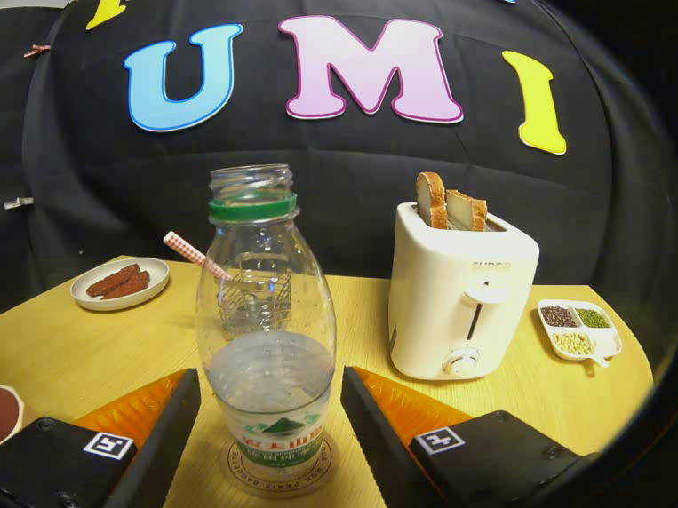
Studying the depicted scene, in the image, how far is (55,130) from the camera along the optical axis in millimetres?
503

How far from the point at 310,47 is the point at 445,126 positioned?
1.023 ft

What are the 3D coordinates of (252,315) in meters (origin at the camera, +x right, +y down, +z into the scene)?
(-0.028, 0.024, 0.093)

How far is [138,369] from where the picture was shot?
0.24 metres

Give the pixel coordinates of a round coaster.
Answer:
(283, 487)

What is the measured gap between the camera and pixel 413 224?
0.929 feet

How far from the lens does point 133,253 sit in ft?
2.20

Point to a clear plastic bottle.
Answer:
(267,317)

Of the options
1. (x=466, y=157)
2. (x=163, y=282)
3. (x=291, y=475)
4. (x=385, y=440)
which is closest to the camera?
(x=385, y=440)

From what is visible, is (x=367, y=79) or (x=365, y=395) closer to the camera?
(x=365, y=395)

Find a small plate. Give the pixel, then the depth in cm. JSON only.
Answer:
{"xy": [119, 284], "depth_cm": 41.7}

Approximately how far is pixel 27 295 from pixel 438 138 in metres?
1.27

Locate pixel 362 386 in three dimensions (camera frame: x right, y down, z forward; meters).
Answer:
(0.014, 0.069, 0.122)

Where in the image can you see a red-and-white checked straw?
[194, 253]

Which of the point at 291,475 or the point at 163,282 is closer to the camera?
the point at 291,475

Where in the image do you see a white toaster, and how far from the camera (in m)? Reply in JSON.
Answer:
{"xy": [458, 300], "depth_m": 0.222}

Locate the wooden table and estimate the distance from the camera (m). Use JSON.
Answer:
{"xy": [67, 353], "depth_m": 0.235}

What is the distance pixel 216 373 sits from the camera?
9.6 cm

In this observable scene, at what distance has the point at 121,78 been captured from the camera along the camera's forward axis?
1.490 feet

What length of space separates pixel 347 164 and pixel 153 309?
44.4 centimetres

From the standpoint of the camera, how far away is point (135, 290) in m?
0.40

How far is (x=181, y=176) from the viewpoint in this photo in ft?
1.82

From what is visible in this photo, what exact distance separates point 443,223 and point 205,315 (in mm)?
246
